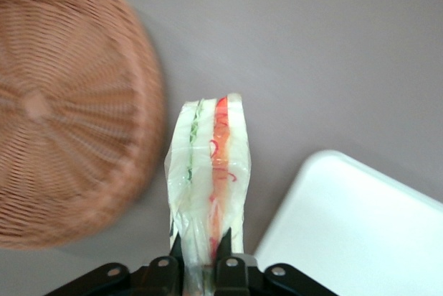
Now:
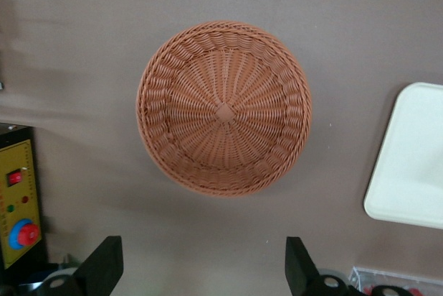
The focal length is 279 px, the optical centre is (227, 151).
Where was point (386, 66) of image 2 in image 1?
[296, 112]
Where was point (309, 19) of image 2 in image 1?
[200, 7]
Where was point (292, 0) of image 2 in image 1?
out of view
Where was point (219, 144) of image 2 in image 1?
[15, 152]
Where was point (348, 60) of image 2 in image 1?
[244, 86]
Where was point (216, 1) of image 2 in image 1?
out of view
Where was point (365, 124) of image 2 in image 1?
[250, 189]
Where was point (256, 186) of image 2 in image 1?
[35, 238]
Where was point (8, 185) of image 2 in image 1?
out of view
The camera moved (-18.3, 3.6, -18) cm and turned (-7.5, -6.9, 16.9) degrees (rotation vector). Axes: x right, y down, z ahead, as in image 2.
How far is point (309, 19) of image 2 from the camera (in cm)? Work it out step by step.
Same point in image 1: (200, 7)
Lens distortion: small
With the camera's turn undone = (200, 7) rotated by (7.5, 6.9, -16.9) degrees = (184, -29)
Shift in x = 184 - 309 = -125 px
Pixels from centre = 184 - 227 = -43 px
Depth = (focal length × move right - pixels from centre × move ahead) / shift = (279 × (-18.3) - (-43) × (-18)) / (-125) = (-5105.7 - 774) / (-125) = -5879.7 / (-125) = 47.0 cm
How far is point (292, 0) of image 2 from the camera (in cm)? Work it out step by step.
Same point in image 1: out of view, so can't triangulate
Depth by eye ≈ 45.6 cm
